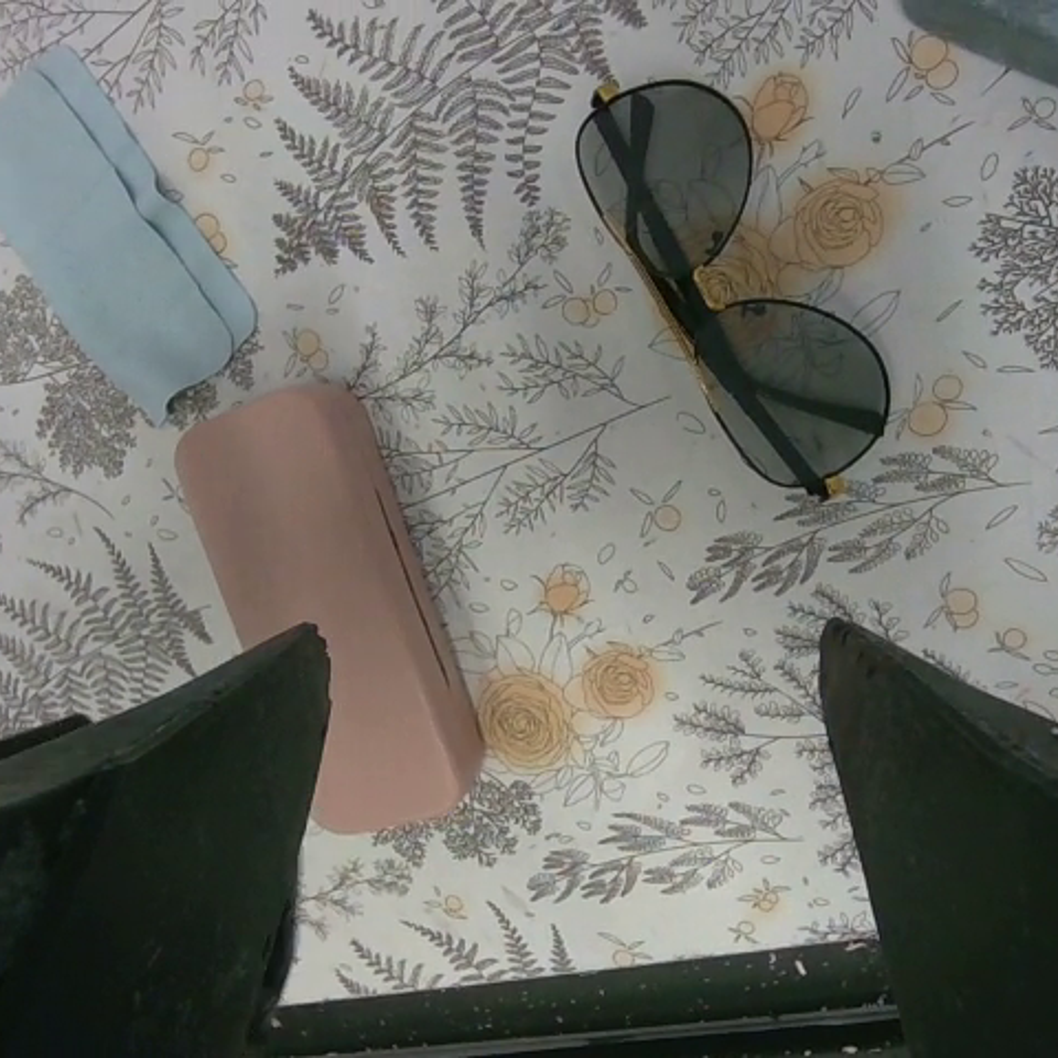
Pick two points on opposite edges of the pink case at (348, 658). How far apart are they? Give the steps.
Real size ≈ 16.0 cm
Edge pixels: (257, 402), (407, 821)
Apparent size = √((407 − 257)² + (821 − 402)²) = 445 px
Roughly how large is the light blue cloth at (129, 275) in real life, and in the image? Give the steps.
Real size ≈ 13.7 cm
Edge pixels: (4, 98), (203, 378)
Apparent size = √((203 − 4)² + (378 − 98)²) = 344 px
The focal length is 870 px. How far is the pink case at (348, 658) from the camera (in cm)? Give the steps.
Distance from the camera = focal length × real size ÷ apparent size = 870 × 16.0 ÷ 445 = 31.3 cm
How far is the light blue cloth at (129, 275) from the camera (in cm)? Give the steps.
Distance from the camera = focal length × real size ÷ apparent size = 870 × 13.7 ÷ 344 = 34.6 cm
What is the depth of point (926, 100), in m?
0.253
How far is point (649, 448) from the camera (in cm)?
29.7
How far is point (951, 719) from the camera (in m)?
0.098
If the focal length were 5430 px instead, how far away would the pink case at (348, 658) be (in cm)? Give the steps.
Distance from the camera = focal length × real size ÷ apparent size = 5430 × 16.0 ÷ 445 = 195.2 cm
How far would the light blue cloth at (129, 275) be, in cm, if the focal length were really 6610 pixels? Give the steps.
Distance from the camera = focal length × real size ÷ apparent size = 6610 × 13.7 ÷ 344 = 263.2 cm
